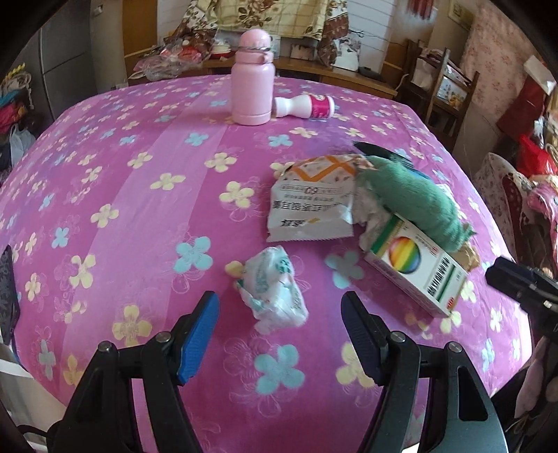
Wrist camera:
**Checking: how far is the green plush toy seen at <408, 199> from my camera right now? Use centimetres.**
Looks like 15.5 cm.

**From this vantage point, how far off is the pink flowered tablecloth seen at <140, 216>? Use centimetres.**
Maybe 19.4 cm.

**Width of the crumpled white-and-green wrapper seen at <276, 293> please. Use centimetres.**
3.6 cm

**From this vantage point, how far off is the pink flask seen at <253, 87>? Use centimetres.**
About 26.1 cm from the camera.

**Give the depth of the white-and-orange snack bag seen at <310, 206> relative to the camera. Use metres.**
It's 0.194 m away.

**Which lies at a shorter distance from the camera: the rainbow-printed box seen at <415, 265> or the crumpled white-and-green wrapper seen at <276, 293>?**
Going with the crumpled white-and-green wrapper.

